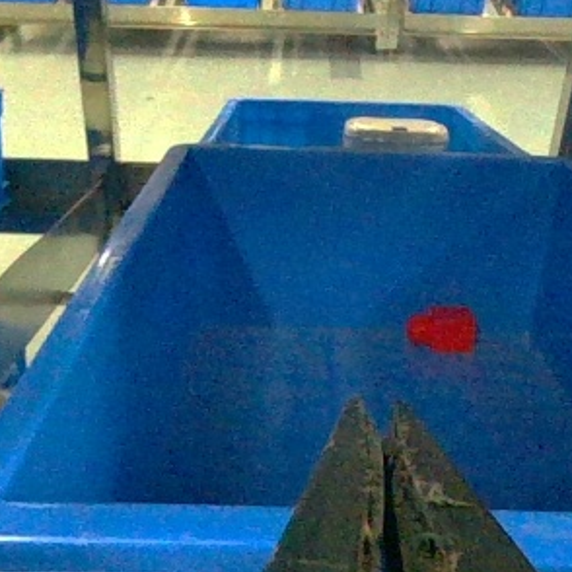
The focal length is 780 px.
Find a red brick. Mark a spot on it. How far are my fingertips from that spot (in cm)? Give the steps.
Where the fingertips would meet: at (373, 419), depth ~ 10.1 cm
Red brick: at (444, 327), depth ~ 69.7 cm
Ahead = object depth - fingertip depth = 69.7 - 10.1 = 59.6 cm
Right of the fingertips ~ 11.7 cm
Down from the fingertips ~ 5.3 cm
Distance = sqrt(ahead**2 + right**2 + down**2) = sqrt(59.6**2 + 11.7**2 + 5.3**2) = 61.0 cm
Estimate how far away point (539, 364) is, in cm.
68.3
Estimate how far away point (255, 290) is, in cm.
72.1
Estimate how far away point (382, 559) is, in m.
0.089
